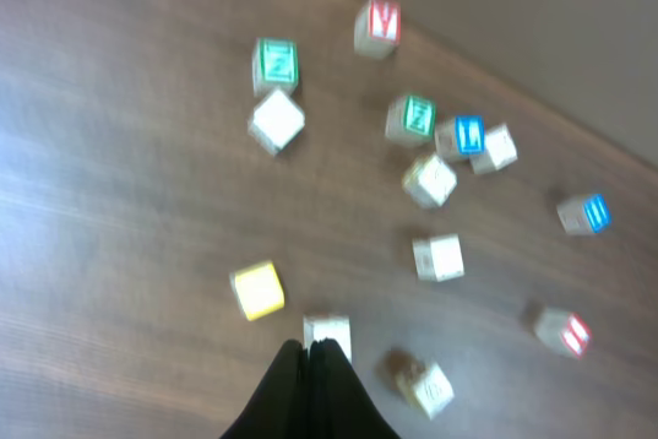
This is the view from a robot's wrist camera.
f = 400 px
> Using the yellow-faced cube at <254, 281> as the origin, is the pale wooden cube at <276, 124> up or down along the image's vertical axis?
up
> I need the baseball-picture cube at <376, 33> at the pale wooden cube at <276, 124>. Do I move it left or right in the picture?
left
> How do I get the yellow-faced cube at <254, 281> to the location of the baseball-picture cube at <376, 33>? Answer in camera directions: left/right, up/down, forward/back. Report lengths in millimetres.
right: 95 mm, up: 199 mm, forward: 45 mm
> Does the width of the yellow-faced cube at <254, 281> exceed 50 mm? (Y/N)
N
